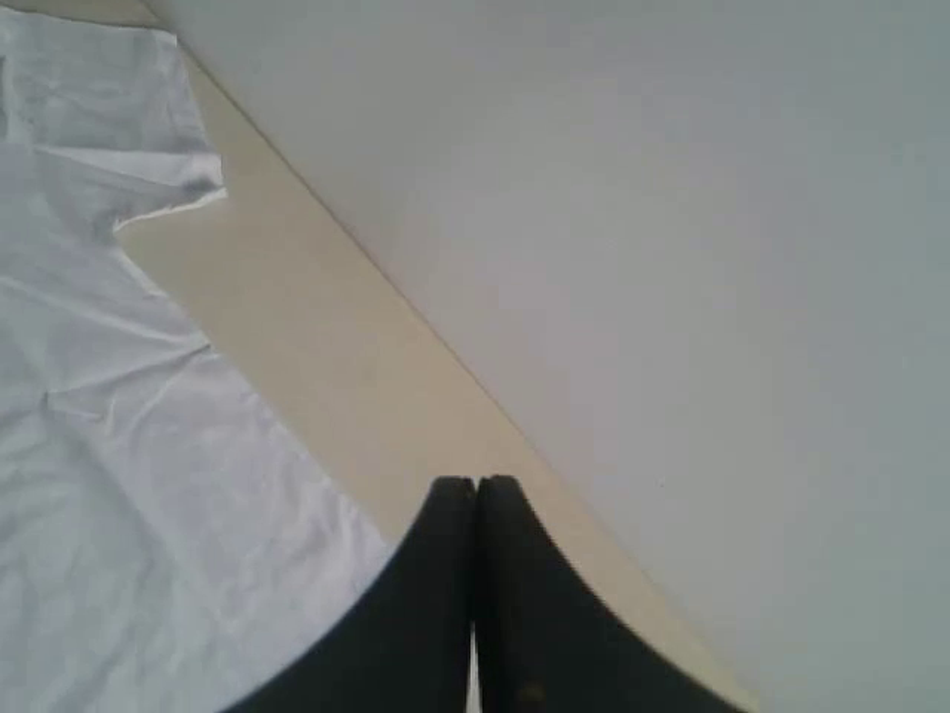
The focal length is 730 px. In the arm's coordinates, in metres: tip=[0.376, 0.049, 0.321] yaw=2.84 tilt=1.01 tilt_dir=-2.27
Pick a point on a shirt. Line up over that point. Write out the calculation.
Shirt: pixel (104, 446)
Going straight down, the gripper lands at: (90, 687)
Gap right in the picture ~ -0.024 m
Gap up in the picture ~ 0.127 m
Picture right, in the arm's axes = (cos(yaw), sin(yaw)) = (cos(2.84), sin(2.84)) = (-0.955, 0.297)
Picture up, in the arm's axes = (-sin(yaw), cos(yaw)) = (-0.297, -0.955)
Move = gap right * picture right + gap up * picture up = -0.024 * (-0.955, 0.297) + 0.127 * (-0.297, -0.955) = (-0.015, -0.128) m
Goal = tip + move = (0.376, 0.049) + (-0.015, -0.128) = (0.361, -0.079) m
Distance to move = sqrt((-0.015)**2 + (-0.128)**2) = 0.129 m
Already lined up (within 0.02 m)? 0.129 >= 0.02, so no
